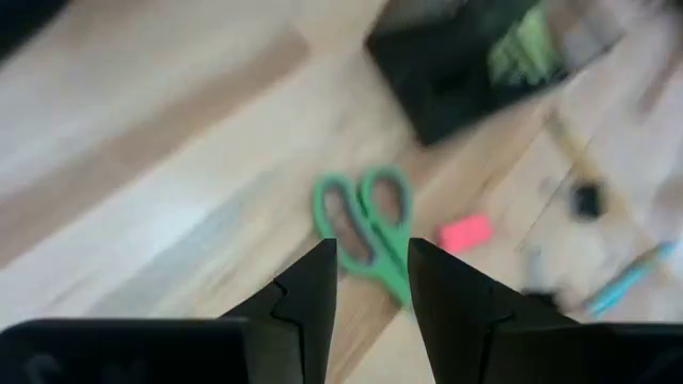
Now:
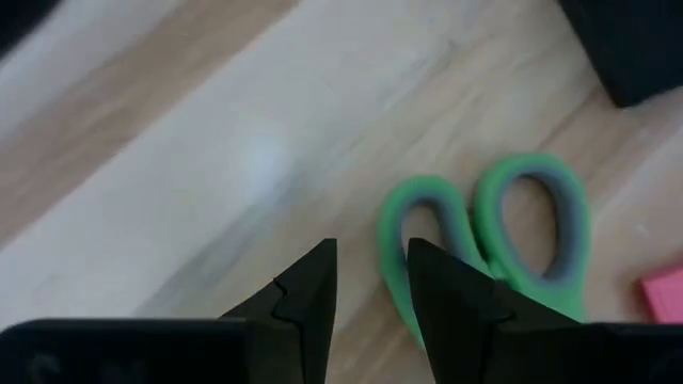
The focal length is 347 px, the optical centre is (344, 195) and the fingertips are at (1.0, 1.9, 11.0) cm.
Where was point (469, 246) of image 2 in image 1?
[359, 211]
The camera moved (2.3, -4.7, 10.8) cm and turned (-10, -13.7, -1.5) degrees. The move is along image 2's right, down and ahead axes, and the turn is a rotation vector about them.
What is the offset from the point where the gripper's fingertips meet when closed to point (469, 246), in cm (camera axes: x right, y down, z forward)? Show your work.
Same point in image 1: (359, 211)
Lens distortion: small
With the camera's turn undone = (359, 211) rotated by (10, 13.7, 1.5) degrees = (446, 151)
Shift in y = 151 − 246 = -95 px
Pixels from centre = 151 − 195 = -44 px
Depth = (focal length × move down − pixels from centre × move ahead) ÷ shift = (347 × (-4.7) − (-44) × 10.8) ÷ (-95) = (-1630.9 − (-475.2)) ÷ (-95) = -1155.7 ÷ (-95) = 12.2 cm
Right of the camera = (x − centre x) × depth ÷ focal length = (469 − 344) × 12.2 ÷ 347 = 4.4 cm
Down from the camera = (y − centre y) × depth ÷ focal length = (246 − 195) × 12.2 ÷ 347 = 1.8 cm
From the fingertips = (right, down, depth) − fingertips = (4.4, 1.8, 12.2) − (1.0, 1.9, 11.0) = (3.4, -0.1, 1.2) cm
Would closing now pinch that exact spot? maybe
